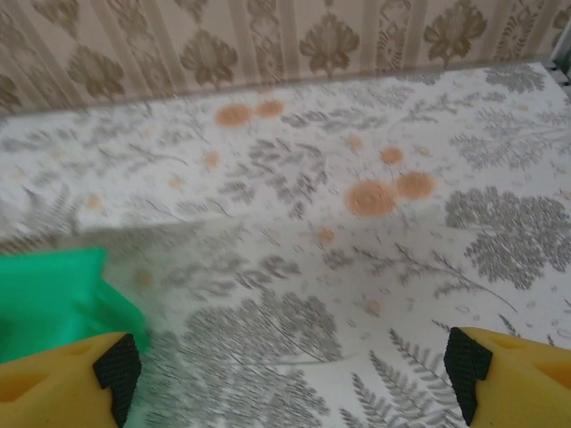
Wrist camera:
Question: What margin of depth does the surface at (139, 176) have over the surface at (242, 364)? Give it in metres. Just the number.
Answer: 0.113

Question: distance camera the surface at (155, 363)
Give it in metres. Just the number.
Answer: 0.232

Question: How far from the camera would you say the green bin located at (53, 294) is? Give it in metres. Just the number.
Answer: 0.223

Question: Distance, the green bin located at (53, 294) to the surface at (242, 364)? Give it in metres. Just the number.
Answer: 0.130

